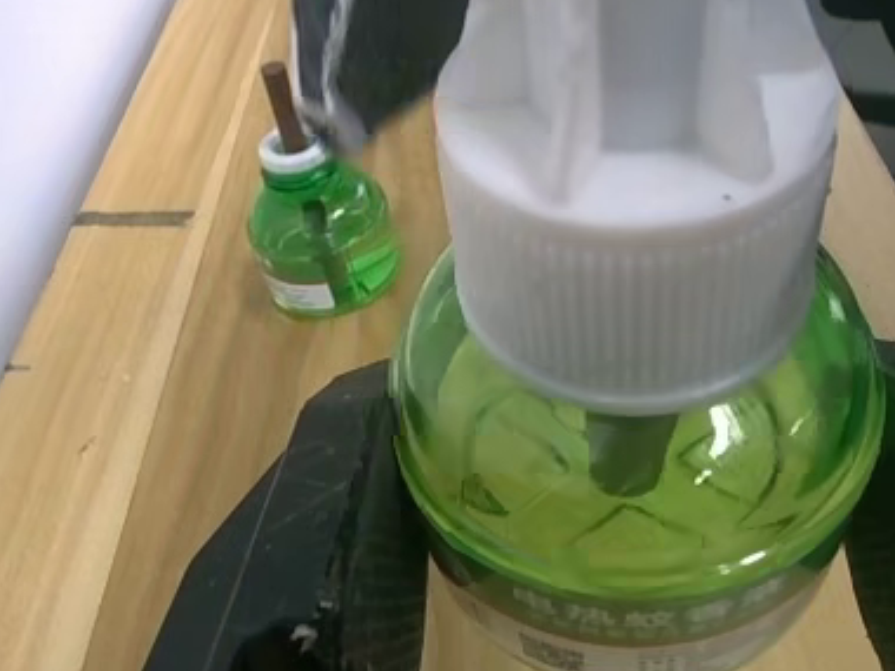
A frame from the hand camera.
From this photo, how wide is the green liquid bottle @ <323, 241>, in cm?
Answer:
4 cm
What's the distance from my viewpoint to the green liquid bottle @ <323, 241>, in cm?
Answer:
28 cm
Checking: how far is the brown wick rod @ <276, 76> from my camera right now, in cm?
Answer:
25 cm
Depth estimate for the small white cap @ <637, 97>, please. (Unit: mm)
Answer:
58 mm
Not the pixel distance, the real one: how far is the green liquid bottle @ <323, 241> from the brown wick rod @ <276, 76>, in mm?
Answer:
50 mm
